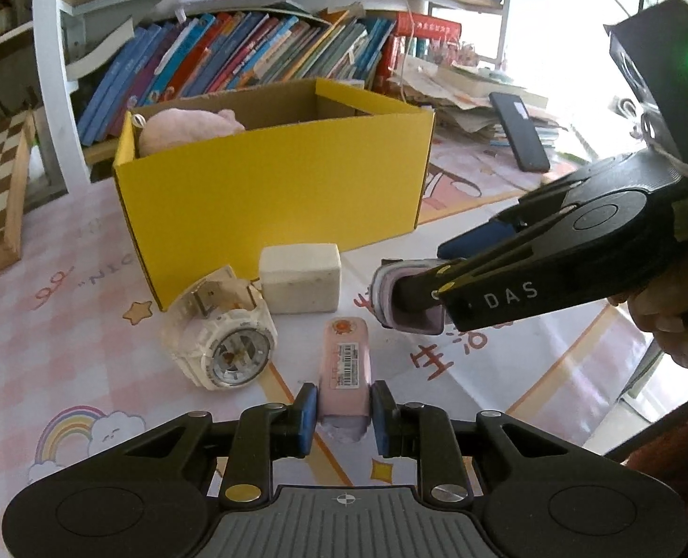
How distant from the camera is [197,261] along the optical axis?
0.750 ft

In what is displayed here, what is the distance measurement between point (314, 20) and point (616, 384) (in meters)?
0.719

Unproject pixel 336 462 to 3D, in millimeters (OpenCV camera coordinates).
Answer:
(-4, 94, 164)

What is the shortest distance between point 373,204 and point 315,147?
0.078 metres

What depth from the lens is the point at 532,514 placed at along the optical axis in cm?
4.6

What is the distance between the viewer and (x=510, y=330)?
0.786 feet

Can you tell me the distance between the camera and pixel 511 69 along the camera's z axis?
724mm

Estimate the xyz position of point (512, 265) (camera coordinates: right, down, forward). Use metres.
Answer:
(0.053, -0.005, 0.101)

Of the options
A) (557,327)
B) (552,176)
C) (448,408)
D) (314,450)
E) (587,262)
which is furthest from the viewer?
(552,176)

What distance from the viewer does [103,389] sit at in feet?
0.597

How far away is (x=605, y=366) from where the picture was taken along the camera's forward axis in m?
0.214

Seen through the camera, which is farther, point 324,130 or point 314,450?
point 324,130

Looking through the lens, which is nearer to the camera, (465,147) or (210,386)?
(210,386)

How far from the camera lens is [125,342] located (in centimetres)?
21.4

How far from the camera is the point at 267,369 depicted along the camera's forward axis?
0.207 meters

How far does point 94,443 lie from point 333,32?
72.8cm

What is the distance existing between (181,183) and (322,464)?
0.178 meters

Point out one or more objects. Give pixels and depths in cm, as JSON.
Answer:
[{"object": "cream rectangular block", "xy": [299, 284], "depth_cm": 22.4}, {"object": "pink checked tablecloth", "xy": [64, 338], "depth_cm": 20.9}, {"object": "open yellow cardboard box", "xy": [276, 193], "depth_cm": 23.0}, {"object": "white plastic wristwatch", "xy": [226, 338], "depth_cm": 17.4}, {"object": "barcode label", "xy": [347, 374], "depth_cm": 14.8}, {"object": "pink plush toy", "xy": [186, 127], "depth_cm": 28.1}]
